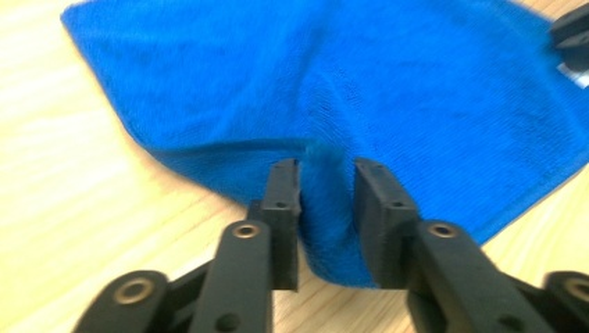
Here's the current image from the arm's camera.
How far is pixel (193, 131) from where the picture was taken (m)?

0.159 metres

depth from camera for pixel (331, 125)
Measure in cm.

15.2 centimetres

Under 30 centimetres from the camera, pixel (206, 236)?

yes

